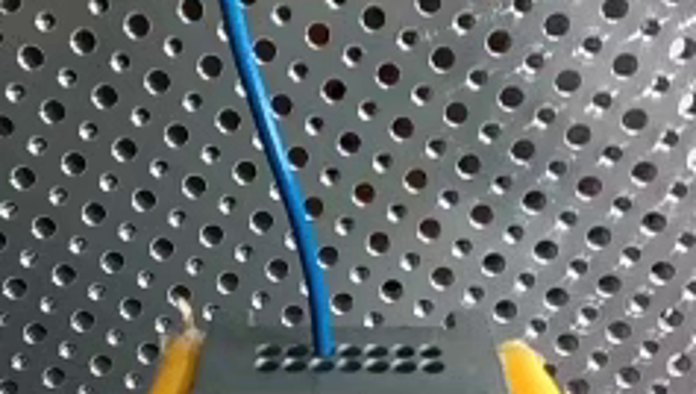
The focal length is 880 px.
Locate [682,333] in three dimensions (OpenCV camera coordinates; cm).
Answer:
(13.0, 5.3, 34.4)

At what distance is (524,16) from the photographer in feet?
1.017

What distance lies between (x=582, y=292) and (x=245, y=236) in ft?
0.430

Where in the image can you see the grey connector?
(345,371)

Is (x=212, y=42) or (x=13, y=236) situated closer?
(x=212, y=42)

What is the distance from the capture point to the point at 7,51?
31.5 cm

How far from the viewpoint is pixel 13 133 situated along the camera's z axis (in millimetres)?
323

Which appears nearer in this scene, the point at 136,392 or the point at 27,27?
the point at 27,27

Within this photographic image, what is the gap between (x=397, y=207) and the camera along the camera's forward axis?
0.334 m

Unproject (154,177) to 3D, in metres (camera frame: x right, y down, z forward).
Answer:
(-0.072, -0.007, 0.327)

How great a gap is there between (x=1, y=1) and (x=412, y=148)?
0.504 ft

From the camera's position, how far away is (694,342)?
0.345m

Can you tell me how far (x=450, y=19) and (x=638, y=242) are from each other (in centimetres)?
11.0

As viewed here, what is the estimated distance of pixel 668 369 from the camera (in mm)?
348

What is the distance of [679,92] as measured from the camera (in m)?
0.317

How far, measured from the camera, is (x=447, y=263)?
0.336m

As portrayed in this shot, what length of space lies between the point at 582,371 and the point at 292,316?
117 mm
